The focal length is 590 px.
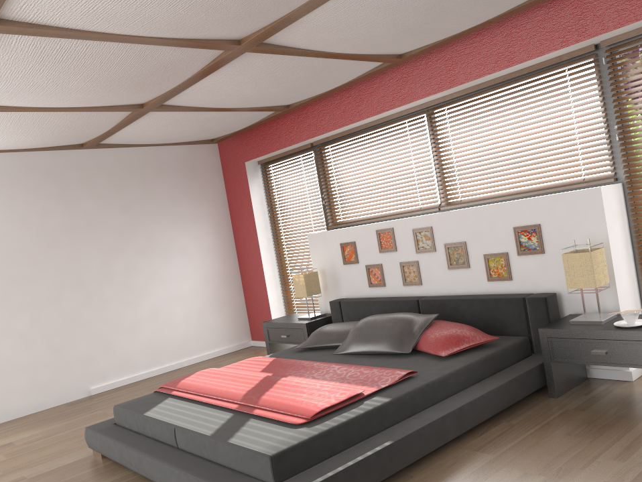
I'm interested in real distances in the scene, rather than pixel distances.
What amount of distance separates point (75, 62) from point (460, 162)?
2.89 m

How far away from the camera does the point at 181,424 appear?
325cm

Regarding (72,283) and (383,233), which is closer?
(383,233)

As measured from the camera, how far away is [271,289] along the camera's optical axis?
22.0 feet

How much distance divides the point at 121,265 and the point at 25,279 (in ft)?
3.02

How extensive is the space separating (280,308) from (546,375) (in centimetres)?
368

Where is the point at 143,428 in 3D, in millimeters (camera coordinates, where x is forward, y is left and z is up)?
(3590, 1072, -1127)

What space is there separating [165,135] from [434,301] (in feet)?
9.54

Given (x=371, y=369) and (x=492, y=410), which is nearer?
(x=492, y=410)

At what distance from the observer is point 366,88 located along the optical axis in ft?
16.7

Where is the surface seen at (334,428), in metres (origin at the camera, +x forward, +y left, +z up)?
(2.78, -0.06, -0.88)

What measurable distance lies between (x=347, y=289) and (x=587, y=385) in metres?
2.35

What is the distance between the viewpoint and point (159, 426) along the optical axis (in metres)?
3.40

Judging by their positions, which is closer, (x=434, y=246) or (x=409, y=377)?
(x=409, y=377)

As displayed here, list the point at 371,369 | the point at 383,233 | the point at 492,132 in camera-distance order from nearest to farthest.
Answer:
1. the point at 371,369
2. the point at 492,132
3. the point at 383,233

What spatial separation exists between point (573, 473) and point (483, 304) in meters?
1.66

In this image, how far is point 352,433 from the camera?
284 cm

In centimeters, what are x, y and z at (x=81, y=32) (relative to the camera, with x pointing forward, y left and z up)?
(289, 116, 101)

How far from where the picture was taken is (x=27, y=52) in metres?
3.03

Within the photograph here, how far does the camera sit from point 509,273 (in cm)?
414

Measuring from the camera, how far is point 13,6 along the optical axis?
8.31ft

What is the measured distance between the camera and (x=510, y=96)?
433 centimetres

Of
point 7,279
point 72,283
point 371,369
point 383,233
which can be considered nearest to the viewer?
point 371,369
